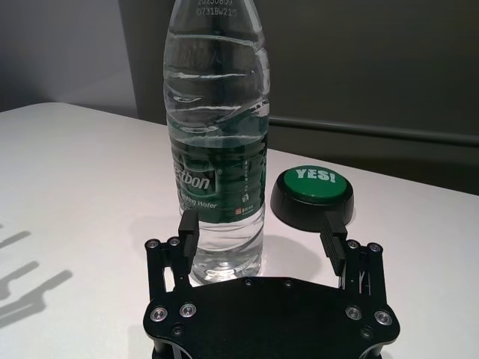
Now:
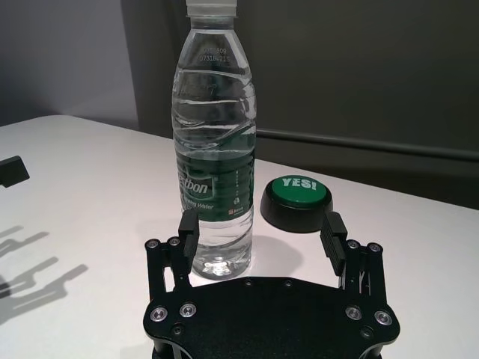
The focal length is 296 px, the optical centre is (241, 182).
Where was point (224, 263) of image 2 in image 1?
[231, 271]
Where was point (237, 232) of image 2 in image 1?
[246, 234]
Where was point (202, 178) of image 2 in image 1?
[203, 170]
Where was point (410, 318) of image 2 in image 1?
[455, 339]
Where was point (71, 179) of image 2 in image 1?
[61, 171]
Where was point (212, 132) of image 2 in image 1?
[215, 113]
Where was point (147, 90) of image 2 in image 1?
[145, 74]
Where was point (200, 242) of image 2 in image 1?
[201, 246]
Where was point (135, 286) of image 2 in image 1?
[127, 297]
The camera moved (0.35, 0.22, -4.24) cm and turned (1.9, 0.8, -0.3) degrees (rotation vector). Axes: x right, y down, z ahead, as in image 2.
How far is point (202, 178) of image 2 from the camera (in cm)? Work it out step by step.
In image 1: (203, 170)
Lens distortion: small
With the camera's turn undone = (203, 170) rotated by (-1.9, -0.8, 0.3) degrees = (199, 180)
Parallax in x = 199 - 202 = -3 px, too small to triangulate
Depth ≈ 21.9 cm
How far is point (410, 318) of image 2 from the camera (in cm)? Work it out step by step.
In image 1: (455, 339)
Lens distortion: small
With the camera's turn undone = (455, 339) rotated by (-1.9, -0.8, 0.3) degrees = (452, 351)
Parallax in x = 452 - 410 = 42 px
Pixels from centre = 452 - 241 = 211 px
Depth = (focal length * move right - pixels from centre * move ahead) / parallax = (296 * 0.35 - 211 * (-4.24)) / 42 = (103.6 - (-894.64)) / 42 = 998.24 / 42 = 23.8 cm
